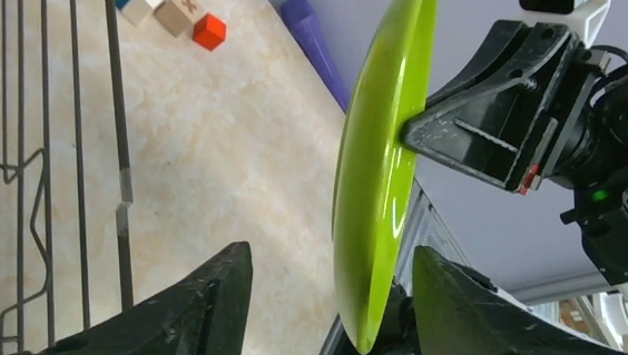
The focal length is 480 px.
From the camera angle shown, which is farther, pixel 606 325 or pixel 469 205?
pixel 606 325

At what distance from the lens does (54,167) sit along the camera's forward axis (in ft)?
1.192

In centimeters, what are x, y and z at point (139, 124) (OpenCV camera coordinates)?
(-15.5, -4.7, 43.5)

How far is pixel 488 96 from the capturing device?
27.6cm

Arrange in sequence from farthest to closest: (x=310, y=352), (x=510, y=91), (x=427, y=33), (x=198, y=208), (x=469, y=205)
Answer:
(x=469, y=205), (x=310, y=352), (x=198, y=208), (x=510, y=91), (x=427, y=33)

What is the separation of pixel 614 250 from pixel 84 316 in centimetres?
38.7

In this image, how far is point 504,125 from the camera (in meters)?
0.288

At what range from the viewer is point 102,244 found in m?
0.370

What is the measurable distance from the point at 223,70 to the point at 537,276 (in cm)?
63.1

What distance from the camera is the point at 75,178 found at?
0.372m

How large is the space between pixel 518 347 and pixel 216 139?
45.3 centimetres

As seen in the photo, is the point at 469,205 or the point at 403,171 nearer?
the point at 403,171

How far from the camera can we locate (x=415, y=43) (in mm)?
223

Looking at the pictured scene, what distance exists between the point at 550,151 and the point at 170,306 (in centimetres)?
25.8

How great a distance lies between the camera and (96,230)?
370 millimetres

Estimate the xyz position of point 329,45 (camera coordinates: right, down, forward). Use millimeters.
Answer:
(23, -200, 735)

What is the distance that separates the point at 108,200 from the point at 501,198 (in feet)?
1.965

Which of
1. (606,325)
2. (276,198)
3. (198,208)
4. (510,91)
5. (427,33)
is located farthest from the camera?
(606,325)

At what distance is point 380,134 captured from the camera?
0.156m

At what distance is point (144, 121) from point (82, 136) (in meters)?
0.061

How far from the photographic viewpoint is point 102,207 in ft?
1.249

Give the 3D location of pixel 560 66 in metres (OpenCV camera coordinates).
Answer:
(0.143, -0.065, 0.276)

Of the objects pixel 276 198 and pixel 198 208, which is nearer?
pixel 198 208
